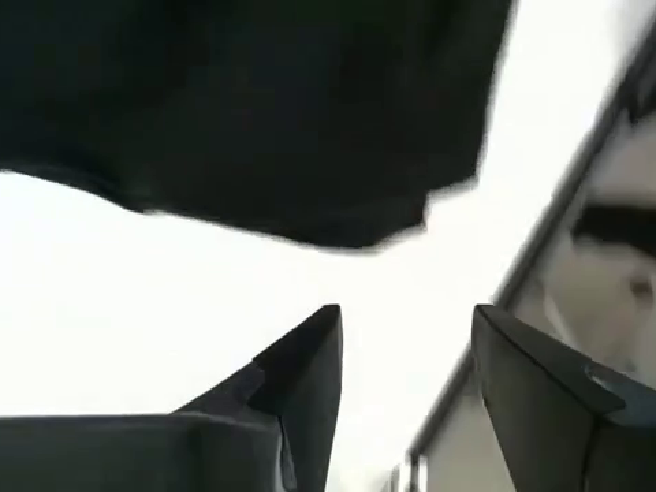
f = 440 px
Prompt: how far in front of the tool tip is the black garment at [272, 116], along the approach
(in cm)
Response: approx. 6.6 centimeters

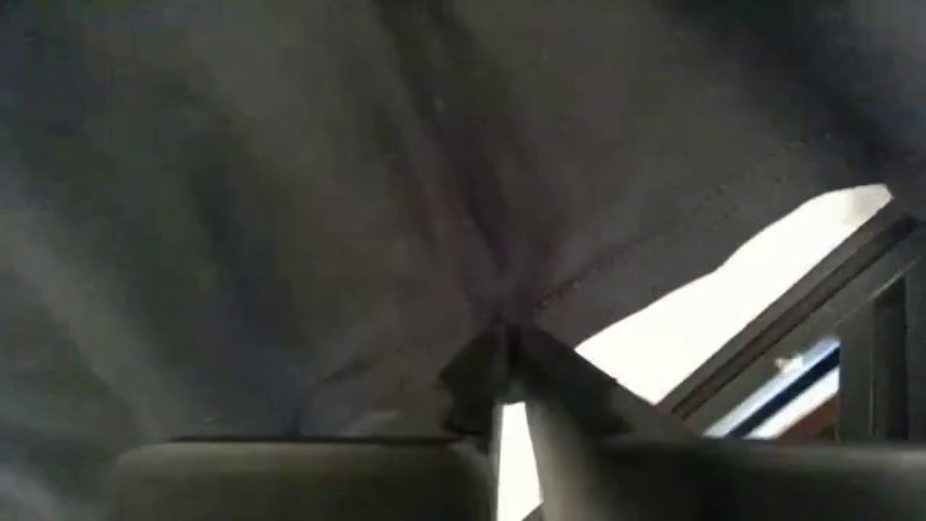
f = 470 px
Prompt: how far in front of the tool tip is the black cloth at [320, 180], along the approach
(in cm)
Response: approx. 1.2 centimeters

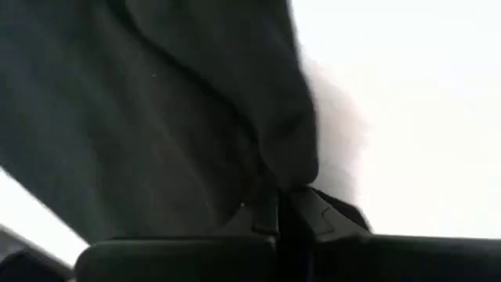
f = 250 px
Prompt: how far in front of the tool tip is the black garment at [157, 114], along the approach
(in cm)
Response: approx. 2.6 centimeters

